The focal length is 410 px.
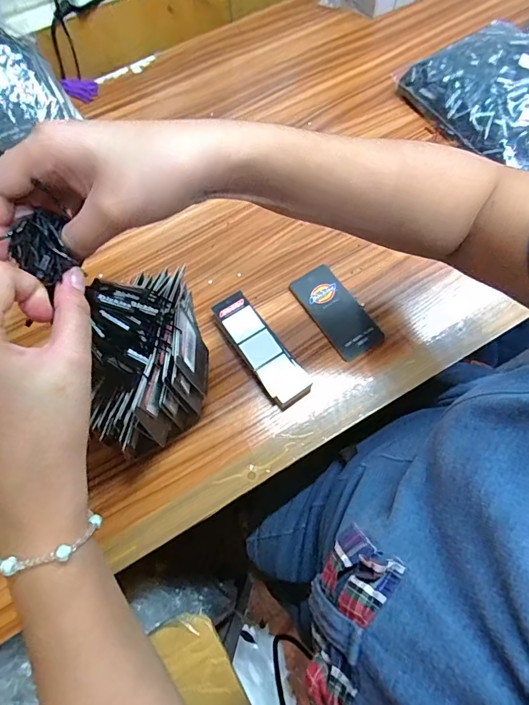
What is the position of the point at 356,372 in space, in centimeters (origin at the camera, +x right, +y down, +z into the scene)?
(9.6, 2.0, 42.9)

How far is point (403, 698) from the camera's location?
0.168 m

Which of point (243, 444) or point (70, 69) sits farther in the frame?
point (70, 69)

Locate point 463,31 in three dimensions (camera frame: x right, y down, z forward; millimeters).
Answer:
(309, -497, 641)

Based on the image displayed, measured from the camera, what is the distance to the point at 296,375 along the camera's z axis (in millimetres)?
425

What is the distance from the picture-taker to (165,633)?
0.349 metres

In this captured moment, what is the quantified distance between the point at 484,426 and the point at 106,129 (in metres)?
0.264

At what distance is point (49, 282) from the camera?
0.711 feet

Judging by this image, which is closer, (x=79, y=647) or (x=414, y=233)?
(x=79, y=647)

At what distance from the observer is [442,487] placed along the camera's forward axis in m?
0.242

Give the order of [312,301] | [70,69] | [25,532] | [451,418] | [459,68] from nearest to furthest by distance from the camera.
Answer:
[25,532] → [451,418] → [312,301] → [459,68] → [70,69]

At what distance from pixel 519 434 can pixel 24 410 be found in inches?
10.03

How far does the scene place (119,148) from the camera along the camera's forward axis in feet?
0.661

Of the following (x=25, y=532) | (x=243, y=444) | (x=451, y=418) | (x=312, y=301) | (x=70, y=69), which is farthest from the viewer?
(x=70, y=69)

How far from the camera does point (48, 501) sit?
0.196 meters

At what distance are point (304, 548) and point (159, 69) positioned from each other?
68.1 cm

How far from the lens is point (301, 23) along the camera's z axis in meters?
0.638

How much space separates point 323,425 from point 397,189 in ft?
0.751

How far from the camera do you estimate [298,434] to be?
0.408 m

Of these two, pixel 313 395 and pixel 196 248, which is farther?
pixel 196 248

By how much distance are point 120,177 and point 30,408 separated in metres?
0.118

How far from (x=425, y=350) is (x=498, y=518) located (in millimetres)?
266

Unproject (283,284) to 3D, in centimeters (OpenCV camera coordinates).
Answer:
(2.1, -7.7, 47.1)
